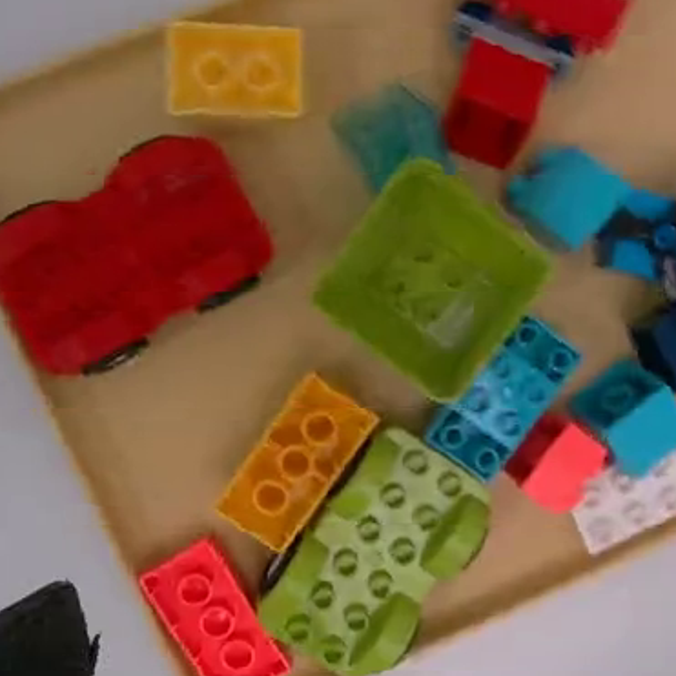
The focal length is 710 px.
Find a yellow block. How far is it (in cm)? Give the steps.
Position in the image: (235, 71)
Endpoints: (169, 68), (301, 74)
Size in pixels = sqrt((301 - 169)^2 + (74 - 68)^2) = 132 px
Actual size ≈ 4.8 cm
Depth = focal length * actual size / size in pixels = 710 * 4.8 / 132 = 25.8 cm
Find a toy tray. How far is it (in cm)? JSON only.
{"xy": [163, 441], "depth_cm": 28.6}
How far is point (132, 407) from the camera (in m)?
0.283
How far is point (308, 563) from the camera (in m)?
0.268
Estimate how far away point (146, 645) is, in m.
0.293
